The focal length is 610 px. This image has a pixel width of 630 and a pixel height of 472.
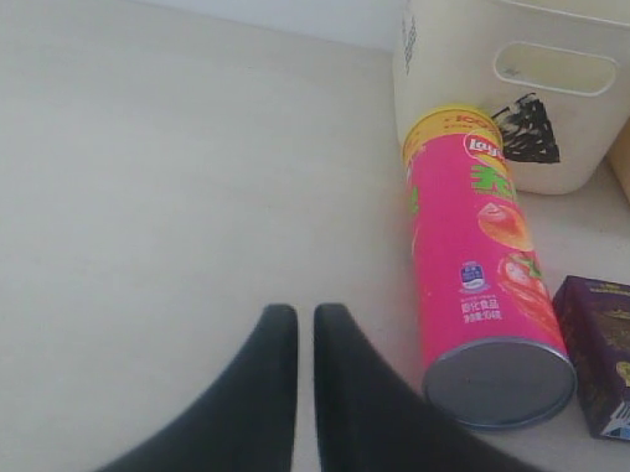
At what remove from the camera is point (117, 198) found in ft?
1.295

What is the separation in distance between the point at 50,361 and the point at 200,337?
0.236ft

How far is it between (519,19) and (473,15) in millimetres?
28

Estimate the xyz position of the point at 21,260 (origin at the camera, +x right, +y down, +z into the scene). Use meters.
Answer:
(-0.163, 0.014, 0.342)

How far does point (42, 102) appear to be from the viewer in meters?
0.465

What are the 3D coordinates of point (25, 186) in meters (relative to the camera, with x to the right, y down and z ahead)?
(-0.185, -0.032, 0.389)

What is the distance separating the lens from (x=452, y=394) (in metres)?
0.298

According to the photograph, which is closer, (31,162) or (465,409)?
(465,409)

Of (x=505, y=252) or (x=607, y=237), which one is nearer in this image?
(x=505, y=252)

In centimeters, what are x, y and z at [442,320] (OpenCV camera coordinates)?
(6.0, 3.9, 29.0)

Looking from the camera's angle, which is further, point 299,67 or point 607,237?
point 299,67

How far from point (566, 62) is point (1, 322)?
439 mm

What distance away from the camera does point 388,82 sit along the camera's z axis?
0.594m

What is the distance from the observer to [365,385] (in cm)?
8.2

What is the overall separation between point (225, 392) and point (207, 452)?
16 mm

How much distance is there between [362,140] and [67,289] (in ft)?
0.868

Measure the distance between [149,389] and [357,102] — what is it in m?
0.344

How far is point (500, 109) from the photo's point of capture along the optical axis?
16.60 inches

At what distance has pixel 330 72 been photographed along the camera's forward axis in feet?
1.937

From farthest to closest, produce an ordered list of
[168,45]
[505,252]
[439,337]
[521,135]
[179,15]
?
[179,15]
[168,45]
[521,135]
[505,252]
[439,337]

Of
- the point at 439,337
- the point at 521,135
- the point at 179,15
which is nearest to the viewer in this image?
the point at 439,337

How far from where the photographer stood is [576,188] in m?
0.484

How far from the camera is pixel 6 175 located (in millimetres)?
395
